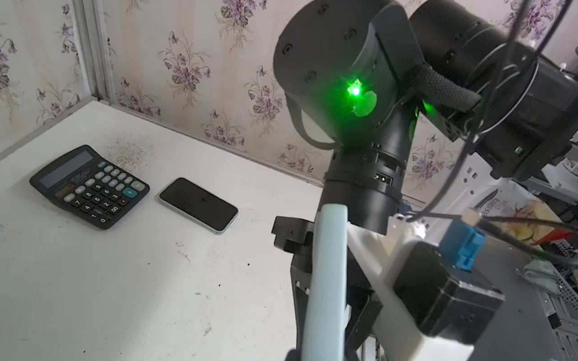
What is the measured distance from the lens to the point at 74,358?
0.440m

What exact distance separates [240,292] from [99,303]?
20.9 centimetres

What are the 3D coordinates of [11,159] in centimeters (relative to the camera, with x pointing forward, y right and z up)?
(63.7, -51.4, 3.6)

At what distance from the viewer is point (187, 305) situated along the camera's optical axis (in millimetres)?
519

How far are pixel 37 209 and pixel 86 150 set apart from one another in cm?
12.7

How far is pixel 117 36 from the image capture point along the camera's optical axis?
78.7 centimetres

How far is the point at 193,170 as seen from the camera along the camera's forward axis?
0.727m

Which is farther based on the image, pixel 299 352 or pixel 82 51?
pixel 82 51

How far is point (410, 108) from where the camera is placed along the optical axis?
21.1cm

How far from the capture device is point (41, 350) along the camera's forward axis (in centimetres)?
43.9

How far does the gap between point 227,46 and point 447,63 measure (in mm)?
634

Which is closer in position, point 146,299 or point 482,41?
point 482,41

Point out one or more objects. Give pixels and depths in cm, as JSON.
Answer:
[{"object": "calculator", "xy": [90, 186], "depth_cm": 60.8}]

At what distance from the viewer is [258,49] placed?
0.726 metres

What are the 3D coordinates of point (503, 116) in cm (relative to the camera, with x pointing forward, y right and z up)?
(20.4, 15.4, 4.3)

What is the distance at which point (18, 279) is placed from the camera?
1.620ft

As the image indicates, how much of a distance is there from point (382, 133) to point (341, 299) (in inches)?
5.64

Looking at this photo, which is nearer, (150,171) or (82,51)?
(150,171)
